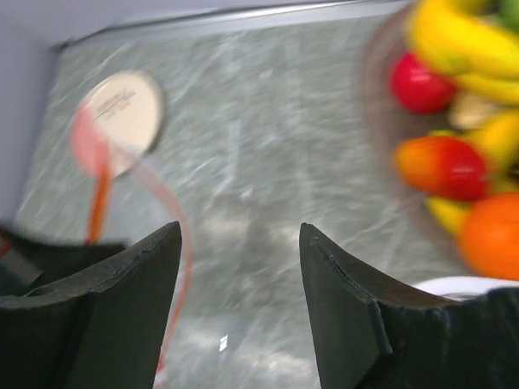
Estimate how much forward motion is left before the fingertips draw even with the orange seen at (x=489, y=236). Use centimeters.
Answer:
5 cm.
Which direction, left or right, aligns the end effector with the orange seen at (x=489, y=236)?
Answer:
Right.
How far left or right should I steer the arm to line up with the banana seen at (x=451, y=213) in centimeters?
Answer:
20 cm right.
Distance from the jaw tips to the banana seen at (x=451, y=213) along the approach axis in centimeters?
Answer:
11 cm.
